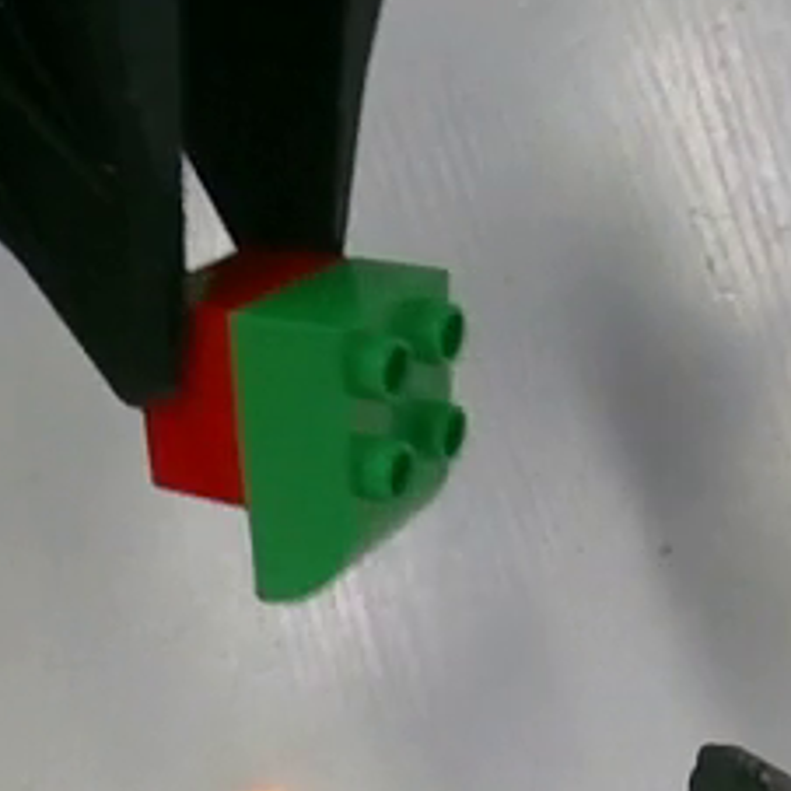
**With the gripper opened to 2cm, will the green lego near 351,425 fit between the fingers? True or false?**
False.

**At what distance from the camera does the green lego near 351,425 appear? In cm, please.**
The green lego near 351,425 is at a depth of 19.4cm.

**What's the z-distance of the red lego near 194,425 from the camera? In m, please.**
The camera is separated from the red lego near 194,425 by 0.208m.

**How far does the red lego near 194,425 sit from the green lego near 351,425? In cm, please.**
The distance from the green lego near 351,425 to the red lego near 194,425 is 2.8cm.

